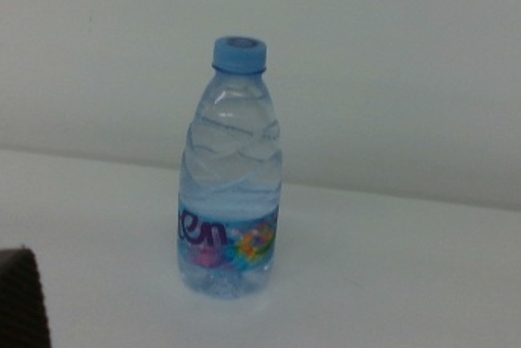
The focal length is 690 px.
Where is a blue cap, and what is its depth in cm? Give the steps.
Location: (239, 51)
Endpoints: (214, 55), (265, 55)
Apparent span = 265 - 214 = 51 px
True span: about 3.0 cm
Depth = focal length * true span / apparent span = 690 * 3.0 / 51 = 40.6 cm
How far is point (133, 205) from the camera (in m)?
0.550
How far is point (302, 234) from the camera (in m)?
0.533
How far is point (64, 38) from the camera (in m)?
0.635
